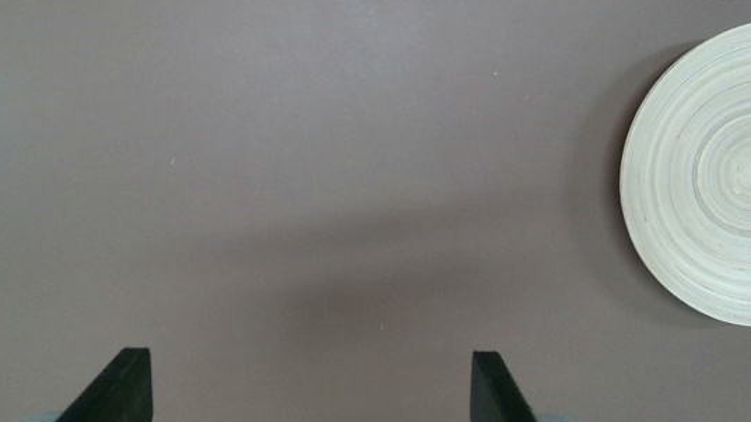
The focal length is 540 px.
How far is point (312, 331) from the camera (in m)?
0.58
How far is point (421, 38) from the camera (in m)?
0.54
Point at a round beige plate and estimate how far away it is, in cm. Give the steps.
Pixel: (705, 165)
Edges: (706, 42), (706, 313)
Span in the image = 313 - 42 = 271 px
Actual span ~ 26.6 cm
Distance from the camera = focal length * actual span / span in the image = 540 * 26.6 / 271 = 53.0 cm
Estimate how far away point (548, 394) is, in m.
0.57
